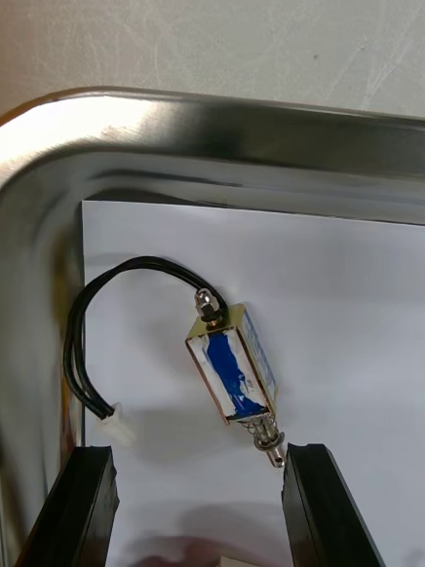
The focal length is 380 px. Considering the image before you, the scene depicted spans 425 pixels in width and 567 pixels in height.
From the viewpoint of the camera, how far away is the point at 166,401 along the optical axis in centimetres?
12.2

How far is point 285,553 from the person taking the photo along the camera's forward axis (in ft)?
0.481

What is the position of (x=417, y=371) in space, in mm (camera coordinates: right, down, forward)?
(67, 29, 127)

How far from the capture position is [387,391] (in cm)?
12.8

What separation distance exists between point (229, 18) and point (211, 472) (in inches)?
5.39

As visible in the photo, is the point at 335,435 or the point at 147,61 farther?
the point at 335,435

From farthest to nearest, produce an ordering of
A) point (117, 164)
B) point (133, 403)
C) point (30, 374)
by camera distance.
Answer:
point (133, 403) → point (30, 374) → point (117, 164)

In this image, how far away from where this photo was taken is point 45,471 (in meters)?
0.115

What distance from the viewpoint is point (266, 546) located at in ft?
0.474

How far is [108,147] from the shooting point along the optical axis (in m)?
0.073

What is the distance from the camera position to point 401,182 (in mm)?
80

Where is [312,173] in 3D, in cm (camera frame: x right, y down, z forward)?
(2.0, -2.2, 7.8)

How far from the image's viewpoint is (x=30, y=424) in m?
0.104

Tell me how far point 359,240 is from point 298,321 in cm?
3.0

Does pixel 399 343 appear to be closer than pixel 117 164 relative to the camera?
No

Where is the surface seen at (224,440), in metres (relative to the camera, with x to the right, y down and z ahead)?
(0.004, 0.052, 0.128)

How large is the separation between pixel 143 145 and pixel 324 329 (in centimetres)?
7.8

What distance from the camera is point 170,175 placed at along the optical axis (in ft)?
0.282

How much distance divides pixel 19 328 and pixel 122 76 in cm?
6.8

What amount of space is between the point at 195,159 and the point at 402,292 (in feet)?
0.261

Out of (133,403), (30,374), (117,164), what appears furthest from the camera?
(133,403)

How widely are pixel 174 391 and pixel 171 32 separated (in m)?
0.100
